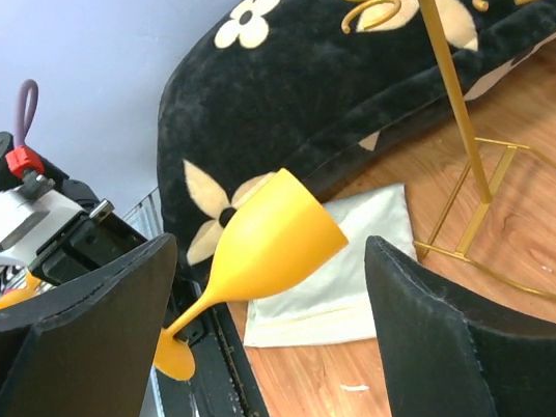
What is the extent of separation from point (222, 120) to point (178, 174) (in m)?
0.095

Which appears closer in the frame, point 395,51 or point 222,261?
point 222,261

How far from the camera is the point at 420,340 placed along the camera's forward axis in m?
0.090

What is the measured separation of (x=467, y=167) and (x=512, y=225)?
98 mm

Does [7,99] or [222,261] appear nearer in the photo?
[222,261]

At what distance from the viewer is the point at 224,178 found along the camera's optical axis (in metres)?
0.521

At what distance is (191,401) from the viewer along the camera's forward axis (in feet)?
1.870

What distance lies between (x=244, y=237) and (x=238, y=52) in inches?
11.98

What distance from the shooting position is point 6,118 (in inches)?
28.11

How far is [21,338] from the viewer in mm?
65

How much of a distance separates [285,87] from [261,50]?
0.059 m

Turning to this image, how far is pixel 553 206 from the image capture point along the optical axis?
1.428 ft

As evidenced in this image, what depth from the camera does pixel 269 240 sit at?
0.963 feet

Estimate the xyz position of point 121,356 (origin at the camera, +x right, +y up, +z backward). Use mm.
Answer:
(-39, -37, -103)

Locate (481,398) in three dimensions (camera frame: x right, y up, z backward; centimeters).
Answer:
(3.2, -3.0, -6.3)

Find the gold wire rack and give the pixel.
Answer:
(461, 102)

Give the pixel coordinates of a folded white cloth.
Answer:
(335,261)

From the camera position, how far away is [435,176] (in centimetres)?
53.6
